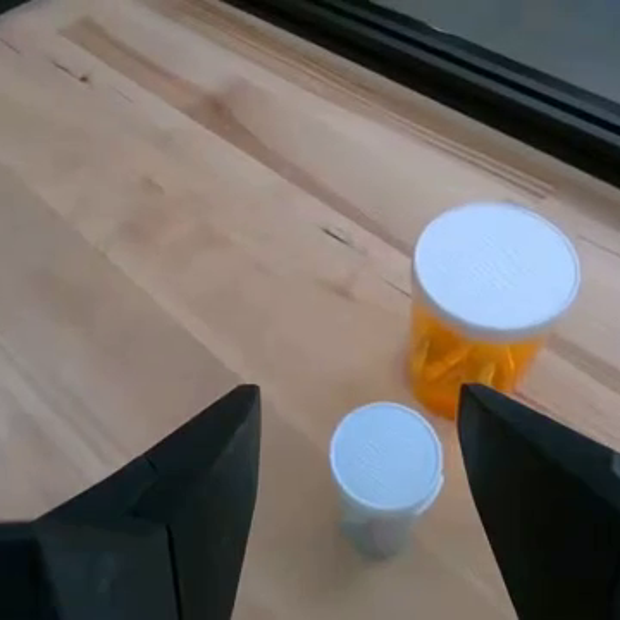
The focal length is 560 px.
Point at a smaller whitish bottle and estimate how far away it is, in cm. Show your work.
Pixel: (388, 469)
Opposite edges: (333, 479), (443, 479)
Size in the image = 443 - 333 = 110 px
Physical size ~ 2.5 cm
Depth = focal length * physical size / size in the image = 560 * 2.5 / 110 = 12.7 cm
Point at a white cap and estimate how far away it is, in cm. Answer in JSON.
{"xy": [493, 310], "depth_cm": 14.4}
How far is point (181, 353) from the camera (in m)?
0.215
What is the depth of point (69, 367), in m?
0.214
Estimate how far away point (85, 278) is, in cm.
24.0
